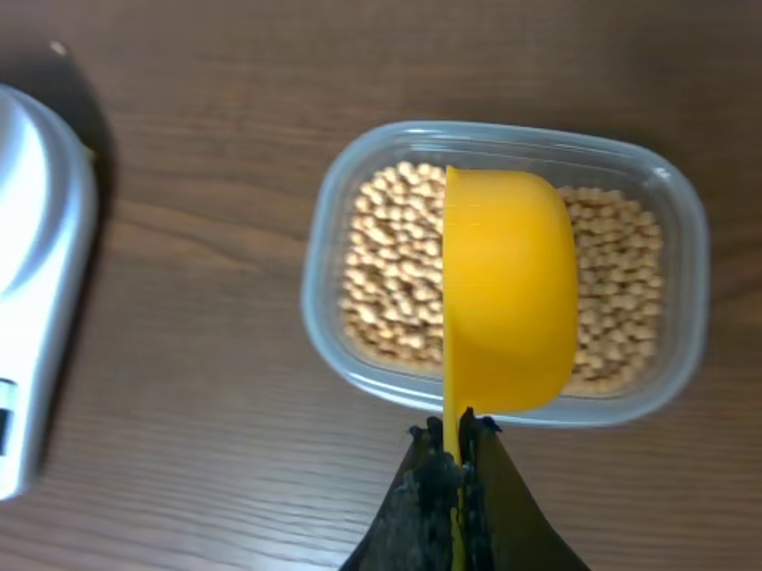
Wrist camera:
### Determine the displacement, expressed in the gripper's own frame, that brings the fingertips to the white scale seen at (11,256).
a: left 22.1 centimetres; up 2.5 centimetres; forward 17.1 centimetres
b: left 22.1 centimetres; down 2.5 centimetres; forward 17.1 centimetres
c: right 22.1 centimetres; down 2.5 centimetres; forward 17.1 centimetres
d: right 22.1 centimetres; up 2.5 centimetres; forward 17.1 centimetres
b

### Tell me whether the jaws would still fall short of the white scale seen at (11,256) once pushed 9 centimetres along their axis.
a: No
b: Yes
b

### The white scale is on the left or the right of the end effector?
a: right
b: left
b

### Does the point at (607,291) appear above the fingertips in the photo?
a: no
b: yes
b

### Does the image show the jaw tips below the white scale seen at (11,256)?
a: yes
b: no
a

